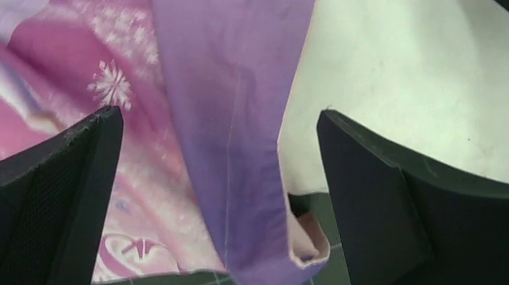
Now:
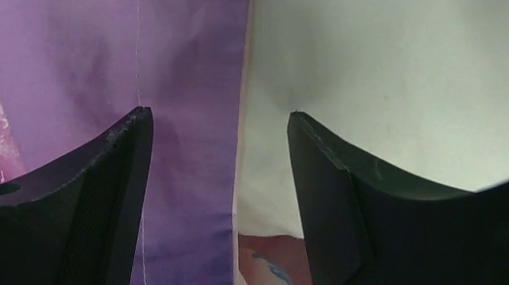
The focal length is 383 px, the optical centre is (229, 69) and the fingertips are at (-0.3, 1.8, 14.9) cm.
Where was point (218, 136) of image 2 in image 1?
[280, 84]
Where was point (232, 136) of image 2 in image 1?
[290, 84]
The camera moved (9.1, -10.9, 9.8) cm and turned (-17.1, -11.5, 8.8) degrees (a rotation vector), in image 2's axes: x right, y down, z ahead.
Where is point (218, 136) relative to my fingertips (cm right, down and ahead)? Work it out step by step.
Match in image 1: (280, 84)
Lens distortion: small
Without the rotation = (280, 84) rotated by (17.1, 11.5, -8.8) degrees = (358, -50)
Parallax in y = -50 − 136 = -186 px
Pixels from centre = -50 − 69 = -119 px
Depth = (focal length × move down − pixels from centre × move ahead) ÷ parallax = (383 × (-10.9) − (-119) × 9.8) ÷ (-186) = (-4174.7 − (-1166.2)) ÷ (-186) = -3008.5 ÷ (-186) = 16.2 cm
Right of the camera = (x − centre x) × depth ÷ focal length = (218 − 229) × 16.2 ÷ 383 = -0.5 cm
Down from the camera = (y − centre y) × depth ÷ focal length = (136 − 69) × 16.2 ÷ 383 = 2.8 cm
Offset = (right, down, depth) − fingertips = (-0.5, 2.8, 16.2) − (-0.3, 1.8, 14.9) = (-0.2, 1.0, 1.3) cm
Between the fingers? maybe
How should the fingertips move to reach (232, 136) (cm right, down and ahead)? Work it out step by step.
Match in image 1: (290, 84)
Lens distortion: small
Without the rotation = (290, 84) rotated by (17.1, 11.5, -8.8) degrees = (369, -52)
Parallax in y = -52 − 136 = -188 px
Pixels from centre = -52 − 69 = -121 px
Depth = (focal length × move down − pixels from centre × move ahead) ÷ parallax = (383 × (-10.9) − (-121) × 9.8) ÷ (-188) = (-4174.7 − (-1185.8)) ÷ (-188) = -2988.9 ÷ (-188) = 15.9 cm
Right of the camera = (x − centre x) × depth ÷ focal length = (232 − 229) × 15.9 ÷ 383 = 0.1 cm
Down from the camera = (y − centre y) × depth ÷ focal length = (136 − 69) × 15.9 ÷ 383 = 2.8 cm
Offset = (right, down, depth) − fingertips = (0.1, 2.8, 15.9) − (-0.3, 1.8, 14.9) = (0.4, 1.0, 1.0) cm
Between the fingers? maybe
